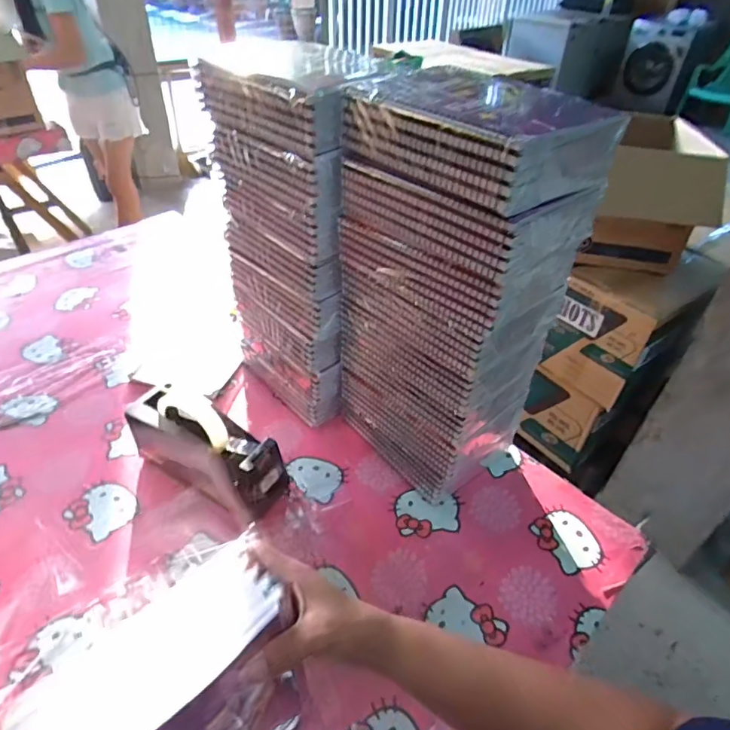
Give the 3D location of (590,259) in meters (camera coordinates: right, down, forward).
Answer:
(0.569, -0.267, 1.270)

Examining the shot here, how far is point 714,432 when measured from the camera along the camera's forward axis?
1169mm

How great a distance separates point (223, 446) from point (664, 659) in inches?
58.03

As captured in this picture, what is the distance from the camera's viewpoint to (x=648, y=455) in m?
1.38

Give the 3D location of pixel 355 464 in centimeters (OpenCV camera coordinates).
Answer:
(-1.4, 13.8, 69.5)

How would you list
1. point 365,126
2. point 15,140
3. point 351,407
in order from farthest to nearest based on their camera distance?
point 15,140, point 351,407, point 365,126

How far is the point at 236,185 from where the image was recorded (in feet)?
1.93

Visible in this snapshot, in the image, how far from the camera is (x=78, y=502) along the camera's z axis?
627 millimetres

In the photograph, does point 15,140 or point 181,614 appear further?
point 15,140

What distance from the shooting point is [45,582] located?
1.808 feet

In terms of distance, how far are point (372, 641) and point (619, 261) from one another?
1.20 meters

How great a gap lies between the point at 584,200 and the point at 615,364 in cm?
95.7

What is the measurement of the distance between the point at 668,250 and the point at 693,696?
1.18 meters

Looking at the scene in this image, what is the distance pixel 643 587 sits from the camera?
1.47m

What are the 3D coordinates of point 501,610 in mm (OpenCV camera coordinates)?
(149, 269, 549)

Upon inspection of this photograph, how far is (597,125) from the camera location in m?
0.40

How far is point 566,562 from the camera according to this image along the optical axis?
599mm

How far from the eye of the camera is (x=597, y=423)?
1457mm

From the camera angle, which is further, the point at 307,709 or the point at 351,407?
the point at 351,407

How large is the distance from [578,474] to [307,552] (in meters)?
1.22

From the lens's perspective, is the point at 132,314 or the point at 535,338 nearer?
the point at 535,338

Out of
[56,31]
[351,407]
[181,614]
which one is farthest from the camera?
[56,31]

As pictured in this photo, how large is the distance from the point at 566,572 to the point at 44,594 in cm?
58.8
